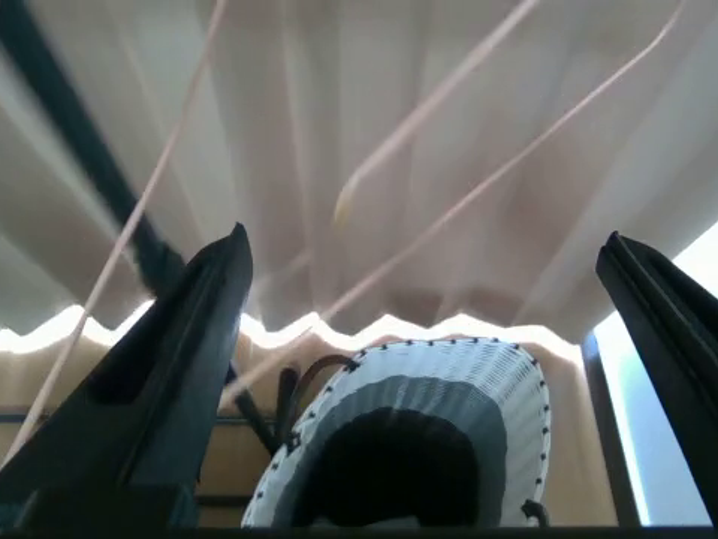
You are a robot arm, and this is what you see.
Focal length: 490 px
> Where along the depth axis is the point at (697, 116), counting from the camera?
64.3 cm.
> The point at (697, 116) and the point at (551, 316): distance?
58.4 cm.
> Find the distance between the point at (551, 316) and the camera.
112.6 cm.
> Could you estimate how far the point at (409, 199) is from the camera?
79.7 cm.
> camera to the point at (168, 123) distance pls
61.4 cm.
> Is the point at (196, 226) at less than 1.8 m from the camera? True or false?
True.
